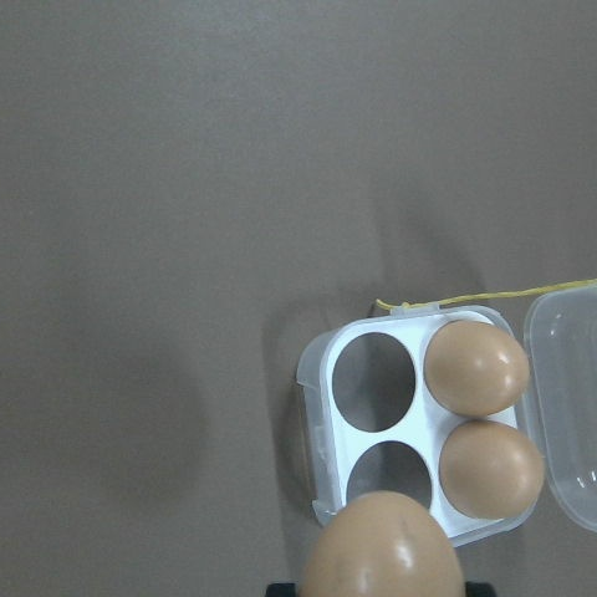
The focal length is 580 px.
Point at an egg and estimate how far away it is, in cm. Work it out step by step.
Location: (383, 547)
Edge pixels: (316, 544), (450, 544)
Apparent size = 450 - 316 = 134 px
Actual size ~ 3.5 cm
Distance = focal length * actual size / apparent size = 580 * 3.5 / 134 = 15.1 cm
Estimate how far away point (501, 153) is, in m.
0.34
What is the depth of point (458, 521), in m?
0.25
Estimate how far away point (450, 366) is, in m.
0.25
